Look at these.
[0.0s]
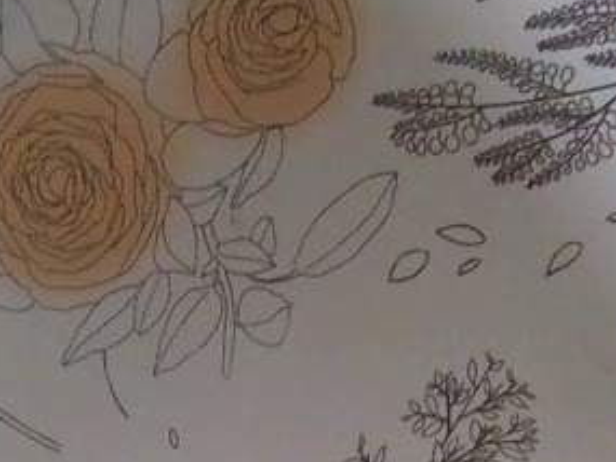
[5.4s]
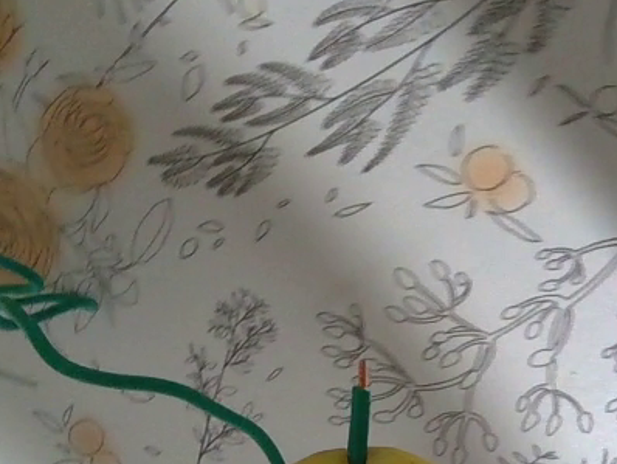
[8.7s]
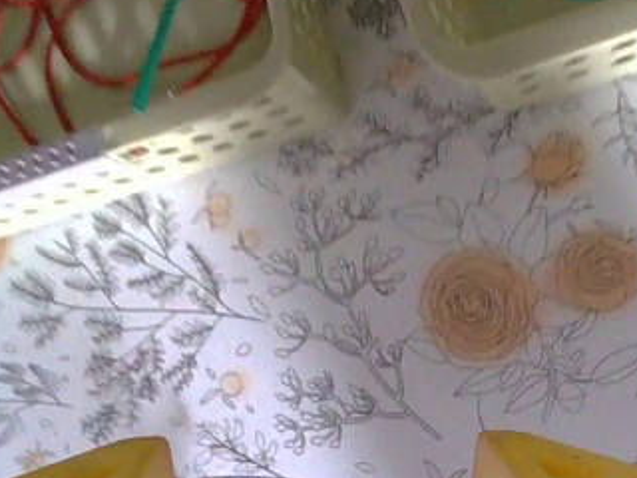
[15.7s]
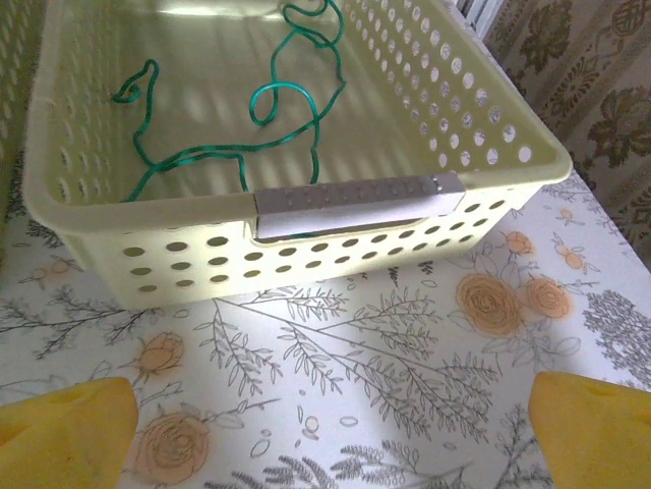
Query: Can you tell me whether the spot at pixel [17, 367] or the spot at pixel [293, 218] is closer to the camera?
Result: the spot at pixel [293, 218]
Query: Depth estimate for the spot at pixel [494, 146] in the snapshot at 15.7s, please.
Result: 21.1 cm
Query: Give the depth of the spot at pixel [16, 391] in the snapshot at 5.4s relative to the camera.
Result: 18.7 cm
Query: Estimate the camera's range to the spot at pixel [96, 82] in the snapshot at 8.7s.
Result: 33.0 cm
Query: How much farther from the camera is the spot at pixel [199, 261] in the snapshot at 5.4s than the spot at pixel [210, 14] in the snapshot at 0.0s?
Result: 2.8 cm
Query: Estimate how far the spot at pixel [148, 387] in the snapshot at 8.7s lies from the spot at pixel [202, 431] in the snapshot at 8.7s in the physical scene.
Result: 2.9 cm
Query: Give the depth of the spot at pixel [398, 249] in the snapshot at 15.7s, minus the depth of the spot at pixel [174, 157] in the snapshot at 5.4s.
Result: 4.4 cm
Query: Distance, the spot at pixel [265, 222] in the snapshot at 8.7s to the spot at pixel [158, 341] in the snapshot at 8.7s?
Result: 6.5 cm
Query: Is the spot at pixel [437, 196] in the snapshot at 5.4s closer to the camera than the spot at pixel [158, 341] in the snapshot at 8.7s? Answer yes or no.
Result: yes
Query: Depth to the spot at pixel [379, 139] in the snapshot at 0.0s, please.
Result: 12.7 cm
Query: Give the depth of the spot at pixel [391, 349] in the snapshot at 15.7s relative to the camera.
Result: 19.8 cm
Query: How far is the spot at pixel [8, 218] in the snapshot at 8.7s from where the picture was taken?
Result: 31.2 cm
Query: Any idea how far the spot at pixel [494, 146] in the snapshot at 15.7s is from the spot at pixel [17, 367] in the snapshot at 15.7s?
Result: 24.5 cm
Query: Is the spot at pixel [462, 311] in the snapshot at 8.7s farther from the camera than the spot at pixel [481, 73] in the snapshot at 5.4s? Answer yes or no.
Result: yes
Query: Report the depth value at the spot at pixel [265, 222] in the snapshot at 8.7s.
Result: 30.1 cm
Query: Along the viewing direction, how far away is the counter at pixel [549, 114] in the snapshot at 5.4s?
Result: 13.1 cm
